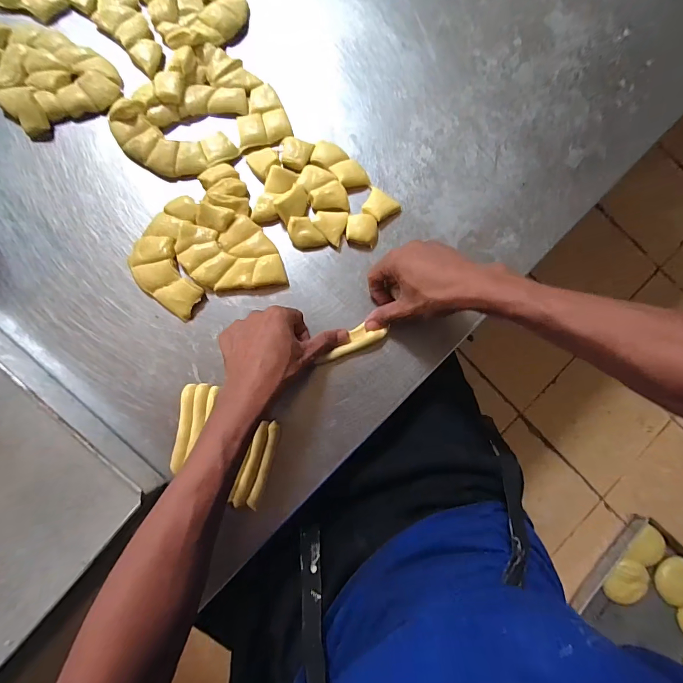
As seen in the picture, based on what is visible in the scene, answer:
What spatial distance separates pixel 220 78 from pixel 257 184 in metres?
0.142

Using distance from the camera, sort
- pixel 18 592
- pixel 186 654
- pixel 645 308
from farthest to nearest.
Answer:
pixel 186 654 > pixel 18 592 > pixel 645 308

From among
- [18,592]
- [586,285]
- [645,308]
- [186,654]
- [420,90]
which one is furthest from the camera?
[586,285]

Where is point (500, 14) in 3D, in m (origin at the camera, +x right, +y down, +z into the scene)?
(0.226, -0.463, 0.517)

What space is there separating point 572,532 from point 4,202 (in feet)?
5.275

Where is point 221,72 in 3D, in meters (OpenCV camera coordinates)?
(-0.153, -0.342, 0.470)

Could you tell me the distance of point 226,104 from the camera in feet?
1.540

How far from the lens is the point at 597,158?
1.597 ft

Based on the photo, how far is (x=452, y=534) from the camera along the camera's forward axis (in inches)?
16.38

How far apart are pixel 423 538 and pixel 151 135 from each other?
0.582 metres

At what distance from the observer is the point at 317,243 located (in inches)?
17.69

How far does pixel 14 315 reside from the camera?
1.428ft

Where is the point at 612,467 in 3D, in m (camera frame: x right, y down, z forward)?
(0.935, 0.434, 1.226)

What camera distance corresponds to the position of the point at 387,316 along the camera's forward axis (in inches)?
16.21

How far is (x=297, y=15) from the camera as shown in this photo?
511 millimetres

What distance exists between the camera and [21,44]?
0.467m

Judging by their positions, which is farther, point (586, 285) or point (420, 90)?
point (586, 285)

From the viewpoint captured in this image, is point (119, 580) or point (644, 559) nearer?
point (119, 580)

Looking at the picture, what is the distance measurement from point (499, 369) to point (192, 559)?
119.8 centimetres

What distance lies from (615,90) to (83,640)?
833mm

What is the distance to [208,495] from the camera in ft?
0.985

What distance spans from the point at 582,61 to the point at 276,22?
0.431m

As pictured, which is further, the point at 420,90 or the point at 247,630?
the point at 420,90
